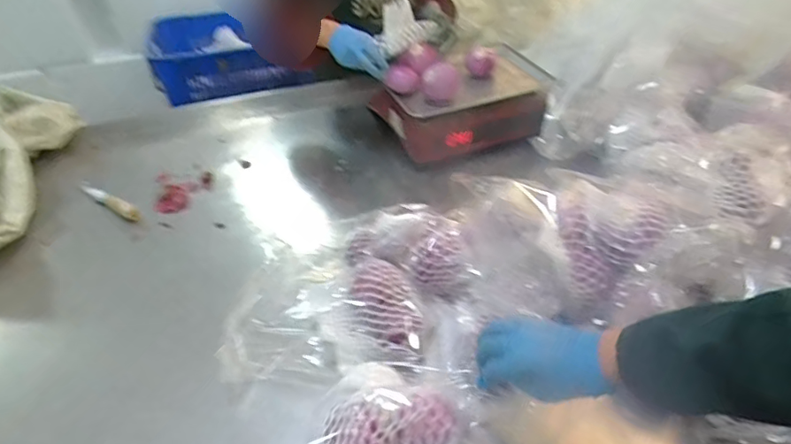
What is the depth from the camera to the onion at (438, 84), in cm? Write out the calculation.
Edges: (440, 61), (440, 102)
True span across the line of sight ≈ 8.2 cm
Span in pixels = 102 - 61 = 41 px
Focal length ≈ 530 px
Depth = focal length × true span / span in pixels = 530 × 8.2 / 41 = 106.0 cm
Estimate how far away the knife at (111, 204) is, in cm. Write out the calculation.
Edges: (81, 184), (140, 219)
True span across the line of sight ≈ 13.2 cm
Span in pixels = √((140 - 81)² + (219 - 184)²) = 69 px
Depth = focal length × true span / span in pixels = 530 × 13.2 / 69 = 101.4 cm
